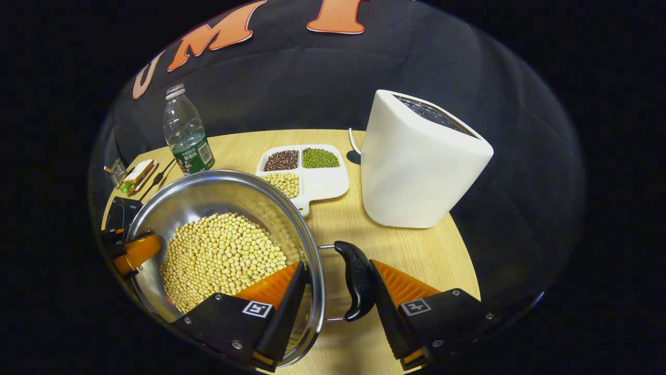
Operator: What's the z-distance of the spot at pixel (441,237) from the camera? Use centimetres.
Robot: 20.7 centimetres.
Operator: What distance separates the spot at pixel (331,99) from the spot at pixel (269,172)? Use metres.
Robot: 0.346 metres.
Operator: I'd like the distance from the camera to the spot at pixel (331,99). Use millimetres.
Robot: 439 millimetres.
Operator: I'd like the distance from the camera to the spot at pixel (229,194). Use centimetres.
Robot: 17.8 centimetres.
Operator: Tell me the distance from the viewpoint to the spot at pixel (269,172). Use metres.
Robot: 0.269 metres.
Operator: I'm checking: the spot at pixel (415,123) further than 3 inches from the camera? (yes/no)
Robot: Yes.
